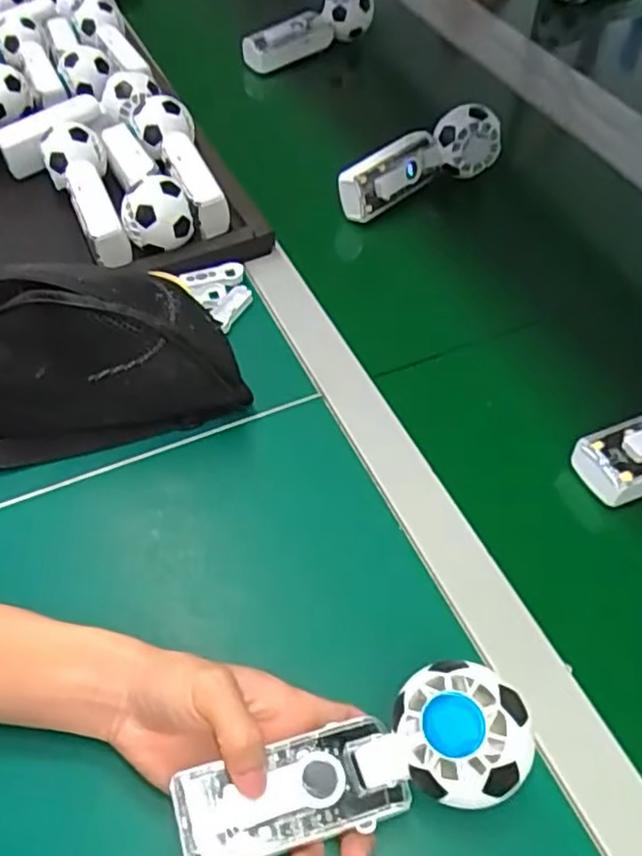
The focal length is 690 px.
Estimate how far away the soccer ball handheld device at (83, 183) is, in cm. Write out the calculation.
Edges: (63, 122), (111, 267)
Physical span ≈ 13.8 cm
Span in the image = √((111 − 63)² + (267 − 122)²) = 153 px
Depth = focal length × physical span ÷ span in the image = 690 × 13.8 ÷ 153 = 62.2 cm
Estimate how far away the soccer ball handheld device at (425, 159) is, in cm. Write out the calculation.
Edges: (341, 208), (500, 121)
Physical span ≈ 17.1 cm
Span in the image = √((500 − 341)² + (208 − 121)²) = 181 px
Depth = focal length × physical span ÷ span in the image = 690 × 17.1 ÷ 181 = 65.2 cm
